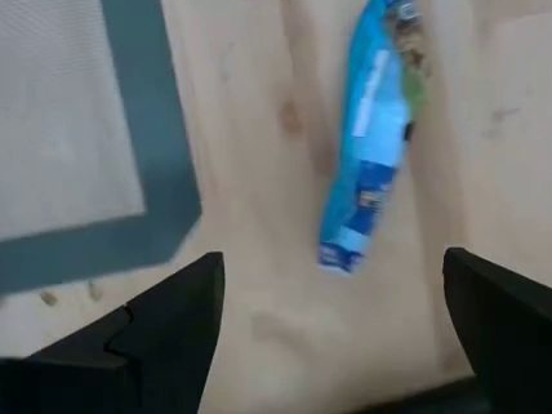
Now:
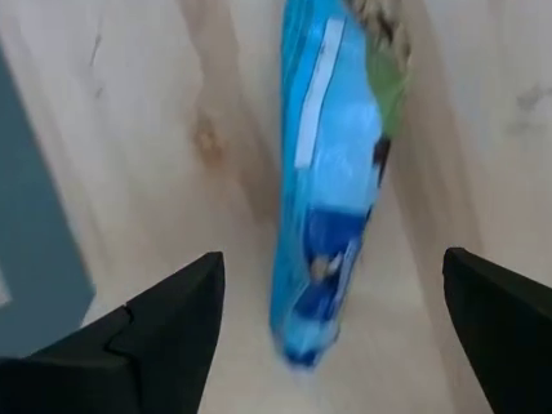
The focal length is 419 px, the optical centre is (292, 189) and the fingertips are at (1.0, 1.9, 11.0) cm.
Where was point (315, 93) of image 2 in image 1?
[367, 93]
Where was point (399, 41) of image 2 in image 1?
[423, 68]
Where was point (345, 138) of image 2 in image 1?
[383, 123]
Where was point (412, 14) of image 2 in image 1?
[432, 52]
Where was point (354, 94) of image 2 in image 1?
[391, 97]
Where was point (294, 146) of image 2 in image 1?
[352, 124]
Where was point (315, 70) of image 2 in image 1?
[368, 79]
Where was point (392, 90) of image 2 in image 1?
[416, 97]
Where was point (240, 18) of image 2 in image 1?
[321, 41]
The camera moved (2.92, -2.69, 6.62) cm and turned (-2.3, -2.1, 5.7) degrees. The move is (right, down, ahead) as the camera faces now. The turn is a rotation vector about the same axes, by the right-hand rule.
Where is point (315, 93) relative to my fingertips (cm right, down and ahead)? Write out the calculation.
Same point in image 1: (367, 93)
Lens distortion: small
With the camera's turn undone = (367, 93) rotated by (2.3, 2.1, -5.7) degrees = (373, 67)
Disparity in x = 373 - 315 = 58 px
Pixels from centre = 373 - 292 = 81 px
Depth = (focal length * move right - pixels from centre * move ahead) / disparity = (419 * 2.92 - 81 * 6.62) / 58 = (1223.48 - 536.22) / 58 = 687.26 / 58 = 11.8 cm
Right of the camera = (x - centre x) * depth / focal length = (315 - 292) * 11.8 / 419 = 0.6 cm
Down from the camera = (y - centre y) * depth / focal length = (93 - 189) * 11.8 / 419 = -2.7 cm
From the fingertips = (right, down, depth) - fingertips = (0.6, -2.7, 11.8) - (1.0, 1.9, 11.0) = (-0.4, -4.6, 0.8) cm
Would the fingertips close on that exact spot? no
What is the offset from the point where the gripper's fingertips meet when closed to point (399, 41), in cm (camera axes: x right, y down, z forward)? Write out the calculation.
Same point in image 1: (423, 68)
Lens distortion: small
With the camera's turn undone = (423, 68) rotated by (2.3, 2.1, -5.7) degrees = (428, 34)
Disparity in x = 428 - 399 = 29 px
Pixels from centre = 428 - 292 = 136 px
Depth = (focal length * move right - pixels from centre * move ahead) / disparity = (419 * 2.92 - 136 * 6.62) / 29 = (1223.48 - 900.32) / 29 = 323.16 / 29 = 11.1 cm
Right of the camera = (x - centre x) * depth / focal length = (399 - 292) * 11.1 / 419 = 2.8 cm
Down from the camera = (y - centre y) * depth / focal length = (41 - 189) * 11.1 / 419 = -3.9 cm
From the fingertips = (right, down, depth) - fingertips = (2.8, -3.9, 11.1) - (1.0, 1.9, 11.0) = (1.8, -5.8, 0.1) cm
Would the fingertips close on that exact spot? no
